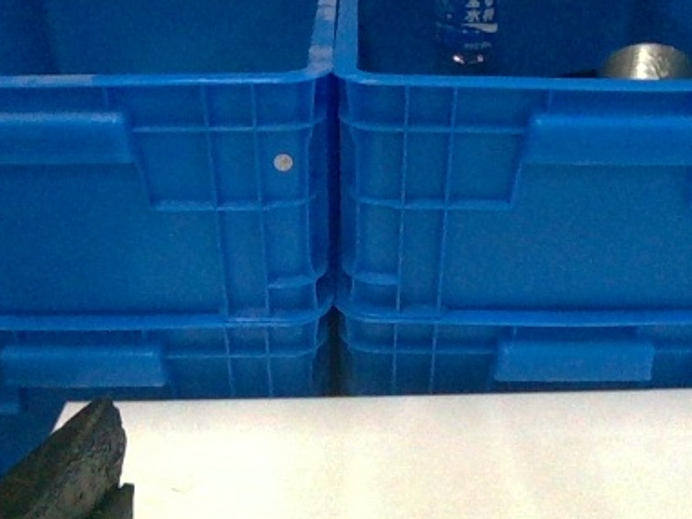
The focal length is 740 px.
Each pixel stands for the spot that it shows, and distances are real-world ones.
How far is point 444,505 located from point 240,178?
218mm

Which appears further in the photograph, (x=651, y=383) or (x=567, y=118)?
(x=651, y=383)

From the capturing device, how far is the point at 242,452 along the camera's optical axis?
0.447 m

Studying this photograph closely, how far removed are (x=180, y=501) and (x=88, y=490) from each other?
345mm

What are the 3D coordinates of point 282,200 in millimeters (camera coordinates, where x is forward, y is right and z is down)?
(429, -37, -34)

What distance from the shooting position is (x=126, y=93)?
1.284 feet

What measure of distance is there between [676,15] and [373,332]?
438 mm

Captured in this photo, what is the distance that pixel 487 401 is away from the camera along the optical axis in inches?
18.96

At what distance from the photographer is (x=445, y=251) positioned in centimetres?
45.1

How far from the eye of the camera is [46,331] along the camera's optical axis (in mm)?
472

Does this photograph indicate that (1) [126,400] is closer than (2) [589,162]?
No

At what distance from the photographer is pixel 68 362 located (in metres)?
0.474

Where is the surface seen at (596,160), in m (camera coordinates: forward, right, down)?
(0.403, 0.139, -0.055)

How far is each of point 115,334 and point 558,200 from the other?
0.288 metres

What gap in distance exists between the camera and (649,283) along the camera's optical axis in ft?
1.519

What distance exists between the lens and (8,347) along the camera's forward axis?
0.481 metres

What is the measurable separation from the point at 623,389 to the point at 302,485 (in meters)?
0.237

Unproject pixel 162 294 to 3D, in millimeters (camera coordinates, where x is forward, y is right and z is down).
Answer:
(460, -114, 22)

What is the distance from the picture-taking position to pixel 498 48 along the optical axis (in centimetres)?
78.7

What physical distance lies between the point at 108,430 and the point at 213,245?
0.349 metres
